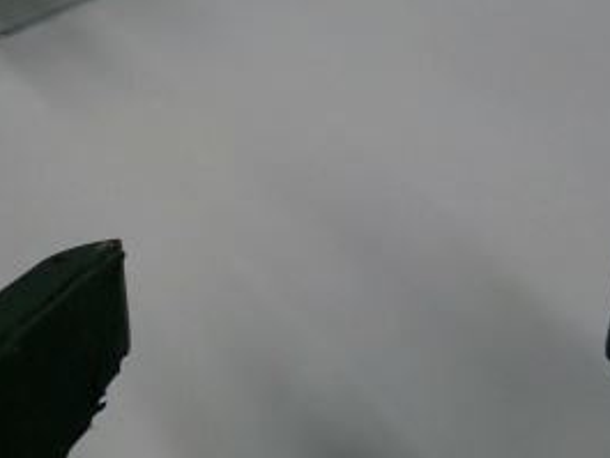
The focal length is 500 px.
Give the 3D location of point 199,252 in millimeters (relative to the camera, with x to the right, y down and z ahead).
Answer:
(-40, 9, 191)

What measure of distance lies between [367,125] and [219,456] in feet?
0.48

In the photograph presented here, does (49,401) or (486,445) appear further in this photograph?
(486,445)

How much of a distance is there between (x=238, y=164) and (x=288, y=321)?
7.8 centimetres

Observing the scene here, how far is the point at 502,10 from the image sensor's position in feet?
0.87

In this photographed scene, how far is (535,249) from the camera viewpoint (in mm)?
176

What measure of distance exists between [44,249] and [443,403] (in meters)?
0.16

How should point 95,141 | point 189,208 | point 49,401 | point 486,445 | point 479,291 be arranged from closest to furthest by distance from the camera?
point 49,401 < point 486,445 < point 479,291 < point 189,208 < point 95,141

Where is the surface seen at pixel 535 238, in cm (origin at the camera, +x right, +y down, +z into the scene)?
(8.3, 0.3, 17.9)

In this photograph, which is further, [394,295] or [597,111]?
[597,111]

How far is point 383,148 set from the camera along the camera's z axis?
0.21 metres

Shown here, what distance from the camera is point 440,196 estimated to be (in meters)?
0.19

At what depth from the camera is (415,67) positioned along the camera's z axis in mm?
243

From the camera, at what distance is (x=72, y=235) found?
7.96 inches

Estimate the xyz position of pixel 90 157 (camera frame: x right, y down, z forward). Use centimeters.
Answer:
(-9.7, -3.2, 22.8)

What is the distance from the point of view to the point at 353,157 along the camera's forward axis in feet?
0.69

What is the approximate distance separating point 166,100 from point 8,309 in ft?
0.65

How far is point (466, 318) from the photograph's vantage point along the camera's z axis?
0.16m

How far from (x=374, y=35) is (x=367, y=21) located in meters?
0.01

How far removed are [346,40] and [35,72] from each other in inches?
6.69

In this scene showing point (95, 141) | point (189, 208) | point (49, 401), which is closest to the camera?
point (49, 401)

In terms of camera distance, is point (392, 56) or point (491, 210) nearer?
point (491, 210)

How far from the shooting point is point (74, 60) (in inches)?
10.88
